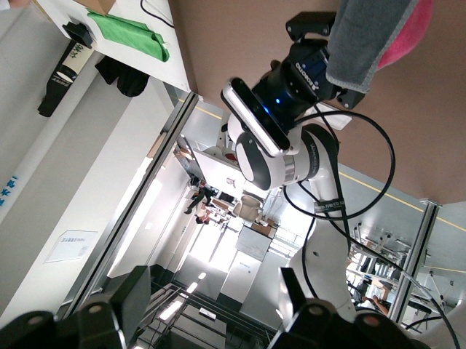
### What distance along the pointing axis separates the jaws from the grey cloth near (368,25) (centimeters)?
Roughly 13.1cm.

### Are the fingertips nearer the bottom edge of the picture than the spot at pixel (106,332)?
No.

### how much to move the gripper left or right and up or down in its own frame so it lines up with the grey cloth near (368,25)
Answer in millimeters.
You'd move 142mm to the right and 193mm up.

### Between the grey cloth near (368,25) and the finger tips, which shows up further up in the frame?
In the frame, the grey cloth near (368,25) appears further up.

